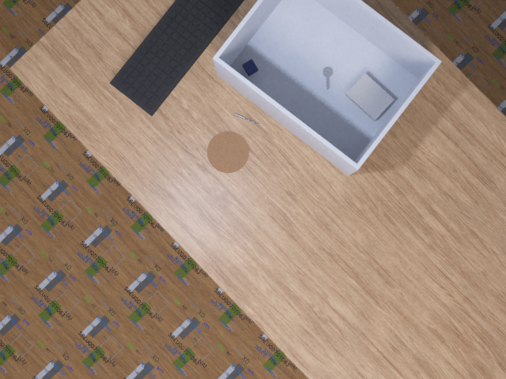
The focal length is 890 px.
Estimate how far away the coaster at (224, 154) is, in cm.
214.9
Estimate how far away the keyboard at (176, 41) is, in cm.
213.3
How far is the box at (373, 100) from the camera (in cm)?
206.9
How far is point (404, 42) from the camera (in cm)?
195.5
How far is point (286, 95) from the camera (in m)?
2.147
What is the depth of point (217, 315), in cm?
305.4
